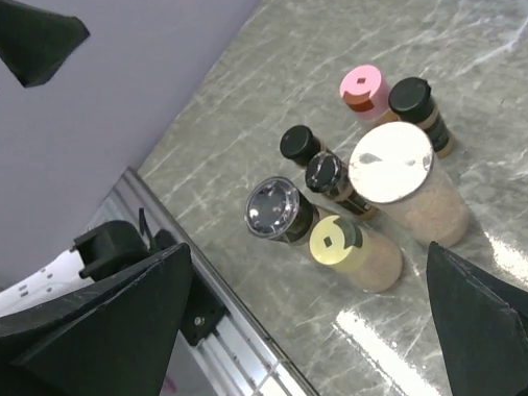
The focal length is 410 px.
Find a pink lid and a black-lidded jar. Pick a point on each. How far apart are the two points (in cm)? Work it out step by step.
Pink lid: at (365, 90), depth ≈ 40.9 cm
Black-lidded jar: at (411, 99), depth ≈ 38.1 cm
Offset across the image ≈ 4.3 cm
Depth offset = 40.9 − 38.1 = 2.8 cm
Straight-line distance = √(offset across the image² + depth offset²) = √(4.3² + 2.8²) = 5.1 cm
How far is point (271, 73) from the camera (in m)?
0.660
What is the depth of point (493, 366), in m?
0.089
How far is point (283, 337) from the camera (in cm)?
48.3
